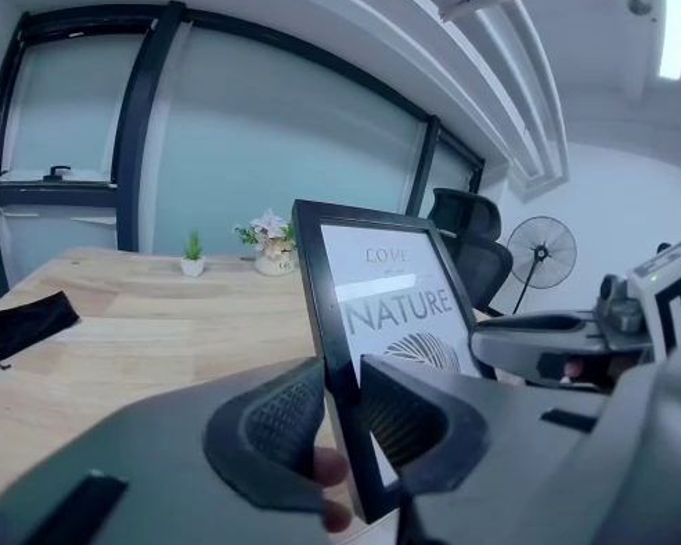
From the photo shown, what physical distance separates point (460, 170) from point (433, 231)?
1.97 meters

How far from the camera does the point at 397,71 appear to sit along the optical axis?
0.79m

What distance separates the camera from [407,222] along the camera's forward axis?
6.84 inches

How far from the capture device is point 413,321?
0.470ft

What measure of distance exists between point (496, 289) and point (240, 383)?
0.86 m

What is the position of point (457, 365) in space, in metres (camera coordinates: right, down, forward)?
(0.090, 0.075, 0.145)

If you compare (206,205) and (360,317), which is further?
(206,205)

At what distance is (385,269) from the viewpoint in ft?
0.48

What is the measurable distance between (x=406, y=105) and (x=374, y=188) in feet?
2.03

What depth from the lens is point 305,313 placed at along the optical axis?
1.590 feet

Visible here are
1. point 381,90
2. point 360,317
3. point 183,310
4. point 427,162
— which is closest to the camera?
point 360,317

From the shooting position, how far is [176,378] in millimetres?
238

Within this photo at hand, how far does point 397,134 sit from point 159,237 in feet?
5.05

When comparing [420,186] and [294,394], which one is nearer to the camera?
[294,394]

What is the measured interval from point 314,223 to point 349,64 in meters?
1.30

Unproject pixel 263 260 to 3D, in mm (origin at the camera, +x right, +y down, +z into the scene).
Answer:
(-232, -33, 606)

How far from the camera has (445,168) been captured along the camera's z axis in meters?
1.51

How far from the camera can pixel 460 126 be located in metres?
1.20

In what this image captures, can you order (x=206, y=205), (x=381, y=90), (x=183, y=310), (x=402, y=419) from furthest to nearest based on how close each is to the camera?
(x=381, y=90) → (x=206, y=205) → (x=183, y=310) → (x=402, y=419)

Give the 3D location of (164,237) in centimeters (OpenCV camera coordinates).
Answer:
(-86.2, -15.4, 82.4)

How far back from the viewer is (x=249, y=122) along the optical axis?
80.1cm

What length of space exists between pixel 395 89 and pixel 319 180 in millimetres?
774

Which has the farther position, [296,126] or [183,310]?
[296,126]
